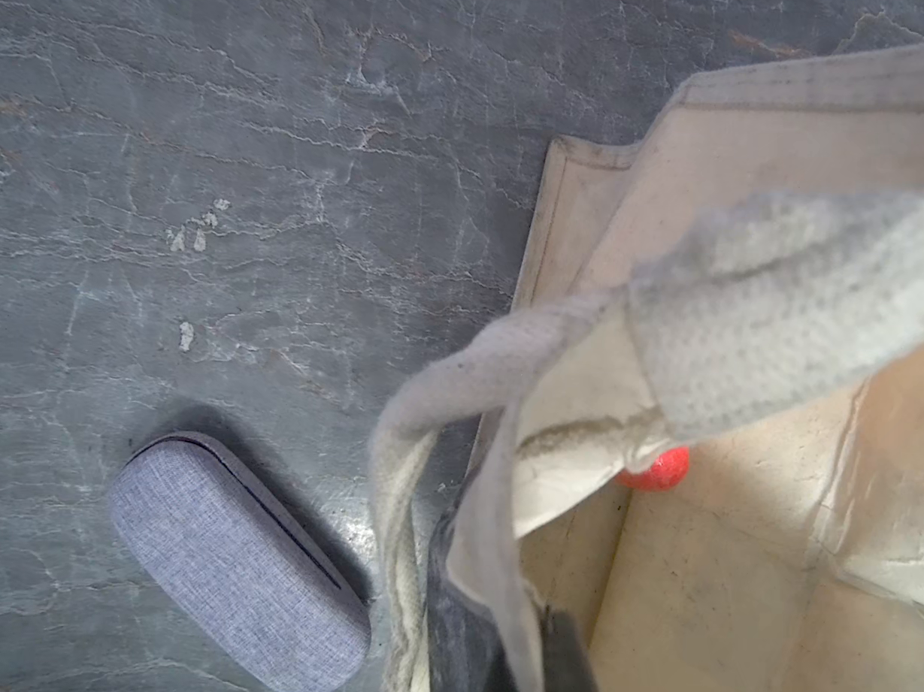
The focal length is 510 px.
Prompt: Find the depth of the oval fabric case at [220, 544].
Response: Roughly 25.8 cm.

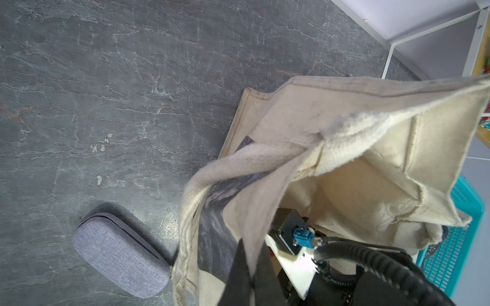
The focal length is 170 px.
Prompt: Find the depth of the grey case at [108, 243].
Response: Roughly 25.6 cm.

